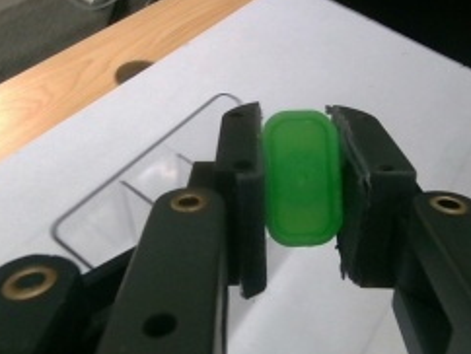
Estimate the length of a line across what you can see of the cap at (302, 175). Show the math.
Actual size ≈ 3.2 cm
Opposite edges: (299, 111), (306, 245)
Apparent size = √((306 − 299)² + (245 − 111)²) = 134 px
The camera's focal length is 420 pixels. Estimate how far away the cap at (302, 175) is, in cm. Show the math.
Depth = focal length × actual size ÷ apparent size = 420 × 3.2 ÷ 134 = 10.0 cm
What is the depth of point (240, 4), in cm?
54.4
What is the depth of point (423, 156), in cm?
39.1
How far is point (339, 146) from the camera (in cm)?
10.1
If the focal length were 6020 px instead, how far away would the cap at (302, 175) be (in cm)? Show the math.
Depth = focal length × actual size ÷ apparent size = 6020 × 3.2 ÷ 134 = 143.8 cm
